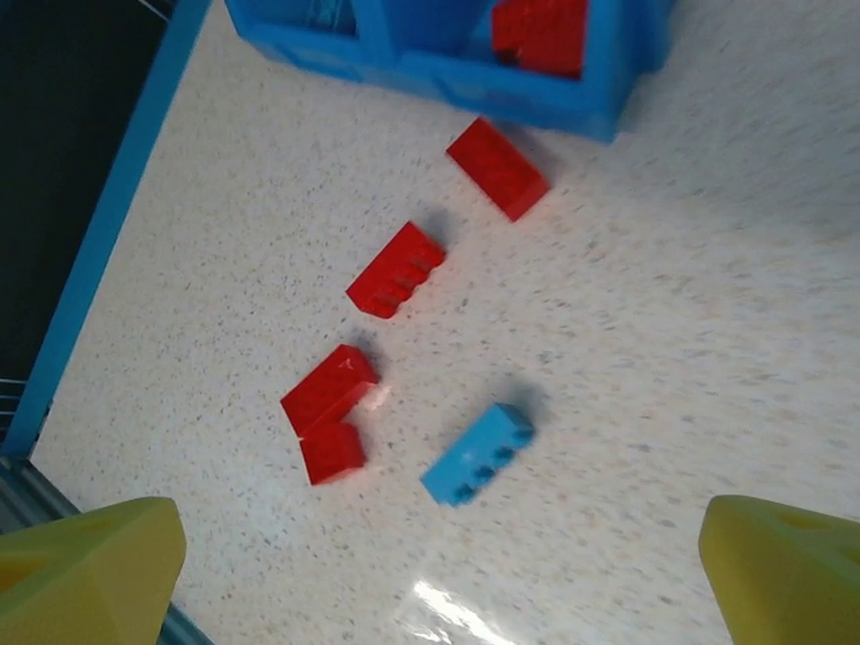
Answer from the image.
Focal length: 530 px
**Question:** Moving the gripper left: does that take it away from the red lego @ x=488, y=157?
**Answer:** Yes.

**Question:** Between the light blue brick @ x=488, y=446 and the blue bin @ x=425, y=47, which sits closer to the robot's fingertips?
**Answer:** light blue brick

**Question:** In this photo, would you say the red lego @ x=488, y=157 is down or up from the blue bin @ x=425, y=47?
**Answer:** down

